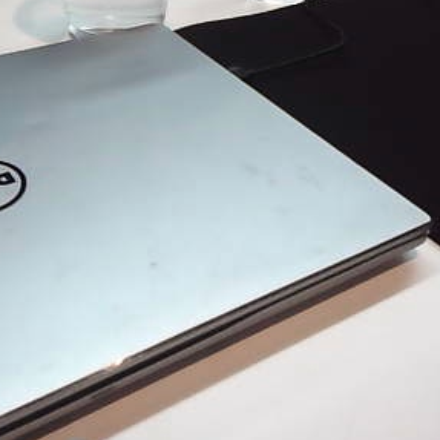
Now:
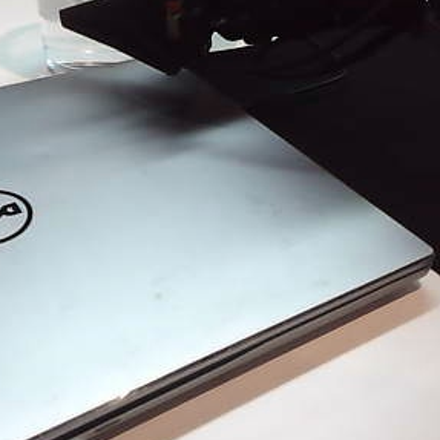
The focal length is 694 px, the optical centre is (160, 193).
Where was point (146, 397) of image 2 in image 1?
[144, 363]
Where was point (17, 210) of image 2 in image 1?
[11, 180]
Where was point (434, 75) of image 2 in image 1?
[434, 45]
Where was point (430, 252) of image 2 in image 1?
[427, 219]
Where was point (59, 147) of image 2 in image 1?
[54, 117]
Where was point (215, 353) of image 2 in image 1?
[213, 319]
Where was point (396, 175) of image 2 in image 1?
[394, 144]
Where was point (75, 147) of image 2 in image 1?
[71, 117]
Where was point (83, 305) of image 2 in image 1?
[79, 273]
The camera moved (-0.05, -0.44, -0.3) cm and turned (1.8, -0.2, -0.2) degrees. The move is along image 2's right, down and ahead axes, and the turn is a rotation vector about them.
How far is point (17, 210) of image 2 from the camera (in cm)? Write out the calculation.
Match in image 1: (11, 180)
Lens distortion: small
Without the rotation = (11, 180) rotated by (-1.8, 0.2, 0.2) degrees = (14, 201)
Disparity in y = 201 − 210 = -9 px, too small to triangulate
Depth ≈ 31.8 cm
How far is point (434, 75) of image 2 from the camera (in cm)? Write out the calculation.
Match in image 1: (434, 45)
Lens distortion: small
Without the rotation = (434, 45) rotated by (-1.8, 0.2, 0.2) degrees = (436, 68)
Disparity in y = 68 − 75 = -7 px, too small to triangulate
Depth ≈ 48.7 cm
